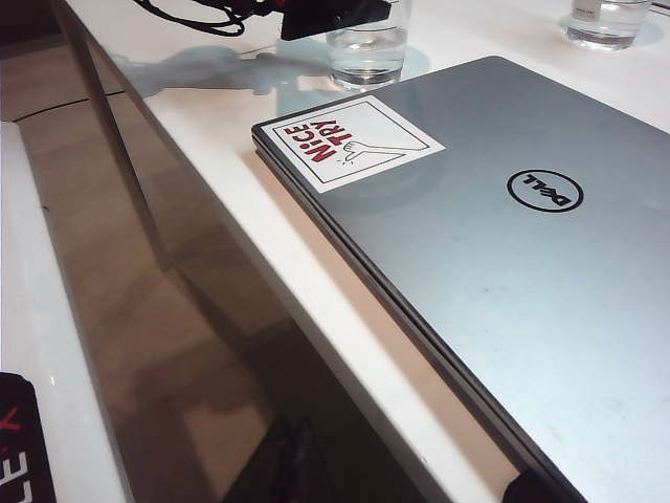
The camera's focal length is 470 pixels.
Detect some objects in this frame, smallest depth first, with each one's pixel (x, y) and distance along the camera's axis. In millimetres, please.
silver Dell laptop: [515, 222], 247 mm
clear drinking glass: [363, 57], 385 mm
clear drinking glass: [605, 24], 454 mm

